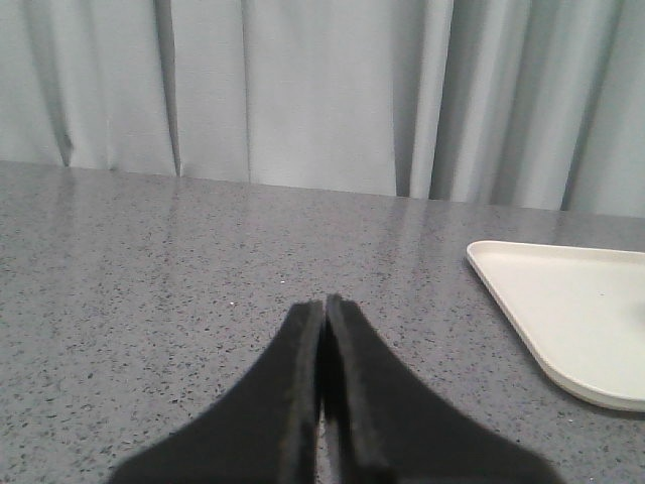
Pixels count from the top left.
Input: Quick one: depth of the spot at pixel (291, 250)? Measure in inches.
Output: 17.1 inches.
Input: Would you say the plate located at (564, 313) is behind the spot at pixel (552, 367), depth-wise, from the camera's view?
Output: Yes
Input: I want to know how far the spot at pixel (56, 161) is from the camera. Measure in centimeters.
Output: About 63.0 centimeters.
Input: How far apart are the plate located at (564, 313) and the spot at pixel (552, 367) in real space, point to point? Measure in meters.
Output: Roughly 0.101 meters.
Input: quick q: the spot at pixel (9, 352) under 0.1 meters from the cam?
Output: No
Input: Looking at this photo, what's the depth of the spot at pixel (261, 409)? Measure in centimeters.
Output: 7.0 centimeters or so.
